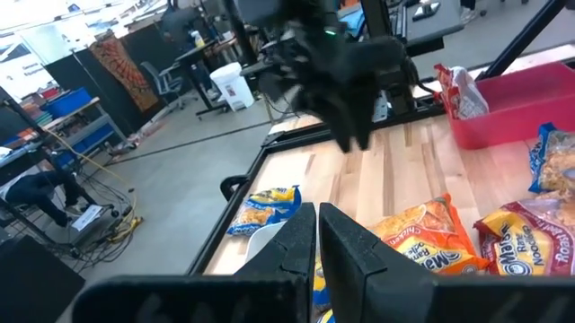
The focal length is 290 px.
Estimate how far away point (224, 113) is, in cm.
453.4
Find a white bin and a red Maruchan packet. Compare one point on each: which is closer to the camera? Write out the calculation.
White bin: at (230, 82), depth: about 413.9 cm
Red Maruchan packet: at (527, 230), depth: about 32.5 cm
Comparison: 32.5 < 413.9
Answer: red Maruchan packet
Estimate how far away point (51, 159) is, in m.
2.723
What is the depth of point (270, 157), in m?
0.784
